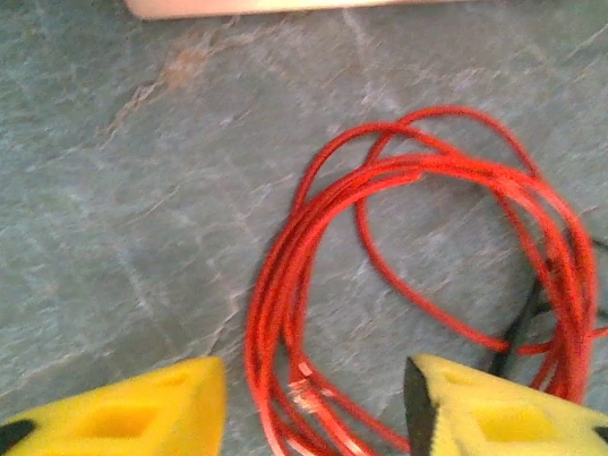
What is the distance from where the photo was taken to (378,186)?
0.140 meters

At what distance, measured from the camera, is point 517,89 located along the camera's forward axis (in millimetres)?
176

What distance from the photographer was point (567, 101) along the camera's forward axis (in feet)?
0.604

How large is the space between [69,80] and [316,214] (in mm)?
81

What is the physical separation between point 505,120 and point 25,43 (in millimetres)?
165

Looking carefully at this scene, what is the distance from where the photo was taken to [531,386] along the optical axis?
160 mm

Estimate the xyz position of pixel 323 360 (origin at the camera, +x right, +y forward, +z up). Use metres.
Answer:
(0.006, 0.140, -0.041)

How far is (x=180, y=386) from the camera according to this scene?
7.8cm

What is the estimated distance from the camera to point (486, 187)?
0.166 metres

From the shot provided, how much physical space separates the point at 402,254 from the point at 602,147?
110 mm

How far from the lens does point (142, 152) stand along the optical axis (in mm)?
129

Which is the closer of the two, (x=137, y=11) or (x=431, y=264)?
(x=137, y=11)

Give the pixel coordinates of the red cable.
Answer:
[414, 295]

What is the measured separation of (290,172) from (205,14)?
55mm

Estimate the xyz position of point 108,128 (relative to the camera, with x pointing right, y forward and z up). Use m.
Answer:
(-0.056, 0.127, 0.029)

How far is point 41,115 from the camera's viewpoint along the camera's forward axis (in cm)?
12.2

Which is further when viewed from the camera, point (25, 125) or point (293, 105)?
point (293, 105)
